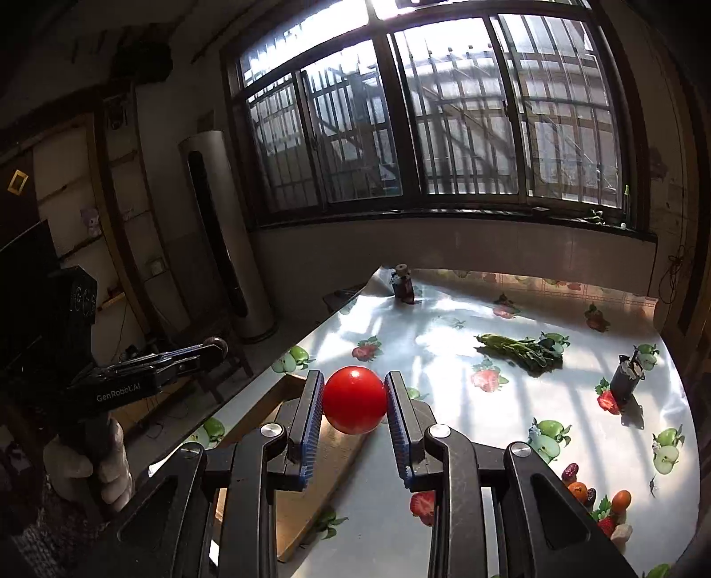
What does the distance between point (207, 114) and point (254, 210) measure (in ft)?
3.099

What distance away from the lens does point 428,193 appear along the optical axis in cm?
138.2

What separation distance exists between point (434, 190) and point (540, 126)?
0.709 metres

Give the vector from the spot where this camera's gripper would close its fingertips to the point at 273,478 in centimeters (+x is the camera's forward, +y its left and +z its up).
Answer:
(-6.3, 2.4, -1.3)

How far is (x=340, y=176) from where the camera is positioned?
162.5 cm

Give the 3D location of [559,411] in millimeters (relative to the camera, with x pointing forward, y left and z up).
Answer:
(329, -345, -172)

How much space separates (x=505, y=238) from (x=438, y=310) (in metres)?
0.732

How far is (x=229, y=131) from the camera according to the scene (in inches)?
66.67

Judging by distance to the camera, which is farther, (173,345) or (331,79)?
(173,345)

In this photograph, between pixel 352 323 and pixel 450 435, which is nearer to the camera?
pixel 450 435

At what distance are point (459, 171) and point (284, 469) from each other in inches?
58.99

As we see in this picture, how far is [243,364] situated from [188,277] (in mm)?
798

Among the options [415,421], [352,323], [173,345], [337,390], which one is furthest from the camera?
[173,345]

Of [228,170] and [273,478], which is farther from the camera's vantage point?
[228,170]

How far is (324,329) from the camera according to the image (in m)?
0.668

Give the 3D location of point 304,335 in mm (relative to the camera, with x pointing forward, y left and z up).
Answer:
(2106, 364, -222)

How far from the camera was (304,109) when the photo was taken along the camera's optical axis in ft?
4.668

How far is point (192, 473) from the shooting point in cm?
5.4

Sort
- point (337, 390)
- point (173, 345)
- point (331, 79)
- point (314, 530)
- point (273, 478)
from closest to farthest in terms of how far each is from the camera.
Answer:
point (273, 478) → point (337, 390) → point (314, 530) → point (331, 79) → point (173, 345)

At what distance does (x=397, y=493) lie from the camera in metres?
0.298

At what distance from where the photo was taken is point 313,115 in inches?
57.15

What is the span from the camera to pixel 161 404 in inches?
60.32

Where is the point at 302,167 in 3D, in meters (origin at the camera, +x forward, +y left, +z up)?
(1.703, 0.340, 0.968)

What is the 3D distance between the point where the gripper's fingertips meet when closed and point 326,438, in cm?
32.5

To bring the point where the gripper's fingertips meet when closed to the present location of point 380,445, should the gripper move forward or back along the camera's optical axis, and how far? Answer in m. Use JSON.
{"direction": "forward", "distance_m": 0.246}

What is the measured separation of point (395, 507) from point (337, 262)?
1.575m

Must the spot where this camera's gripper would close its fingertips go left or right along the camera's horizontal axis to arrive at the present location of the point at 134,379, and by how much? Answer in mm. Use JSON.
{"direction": "left", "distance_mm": 141}
